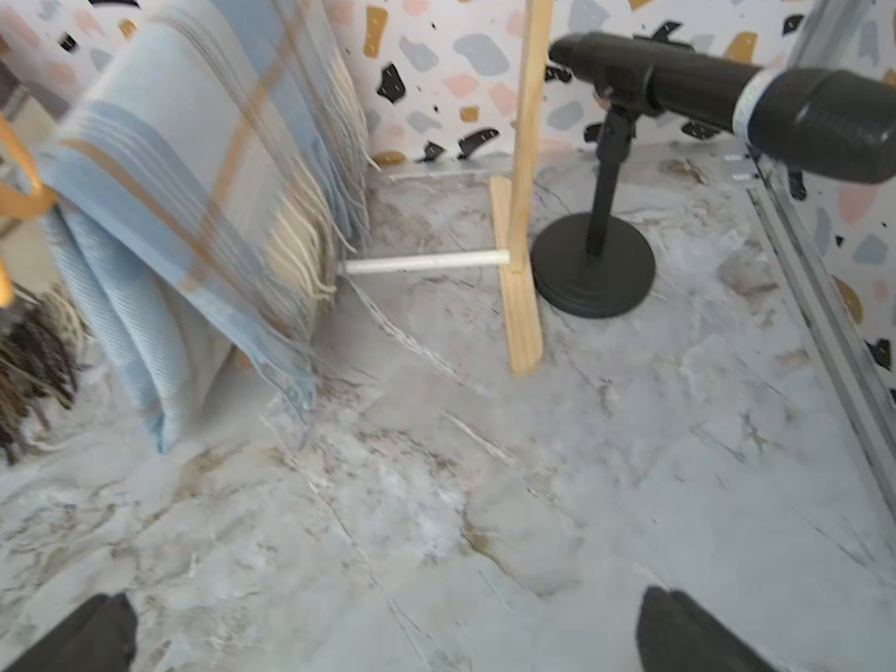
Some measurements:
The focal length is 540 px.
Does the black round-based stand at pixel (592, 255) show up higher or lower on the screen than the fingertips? higher
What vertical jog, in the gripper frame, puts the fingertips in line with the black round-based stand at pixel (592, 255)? down: 8.9 cm
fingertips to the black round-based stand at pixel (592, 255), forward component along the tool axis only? 39.8 cm
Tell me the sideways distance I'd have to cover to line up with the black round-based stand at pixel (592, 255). right: 17.8 cm
